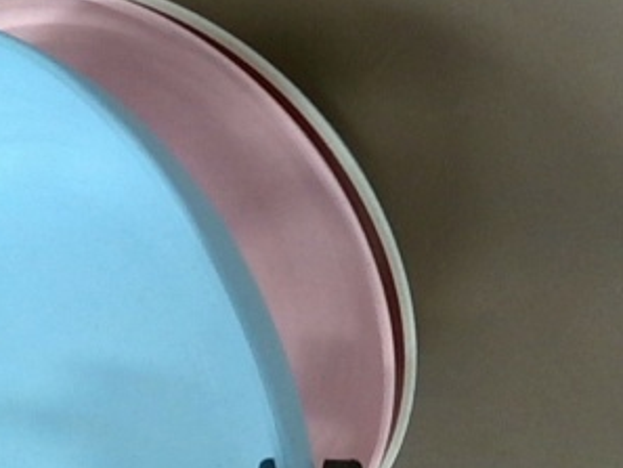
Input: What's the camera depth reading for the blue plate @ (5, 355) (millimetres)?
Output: 230 mm
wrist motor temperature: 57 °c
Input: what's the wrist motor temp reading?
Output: 57 °c
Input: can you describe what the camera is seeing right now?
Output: a close-up of round, plate-like items stacked on a plain brownish-grey surface. a light blue one sits on top of a pink one, with a dark red edge and a pale rim showing around the outside. the right side of the view is just empty surface.
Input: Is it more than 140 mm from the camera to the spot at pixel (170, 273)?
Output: Yes
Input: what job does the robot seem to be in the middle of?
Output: probably stacking or unstacking plates
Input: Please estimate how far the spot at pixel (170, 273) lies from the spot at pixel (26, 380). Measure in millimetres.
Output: 62 mm
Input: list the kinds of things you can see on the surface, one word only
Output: plates
